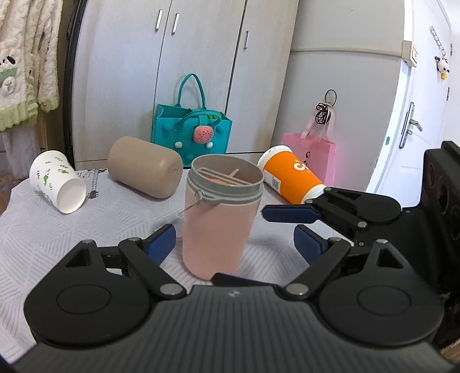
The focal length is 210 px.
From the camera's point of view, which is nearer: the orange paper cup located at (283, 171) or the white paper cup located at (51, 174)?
the white paper cup
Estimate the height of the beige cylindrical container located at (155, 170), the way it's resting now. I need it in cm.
~7.0 cm
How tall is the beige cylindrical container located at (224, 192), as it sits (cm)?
~11.3 cm
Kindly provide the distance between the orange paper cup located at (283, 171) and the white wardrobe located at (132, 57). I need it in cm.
~72.5 cm
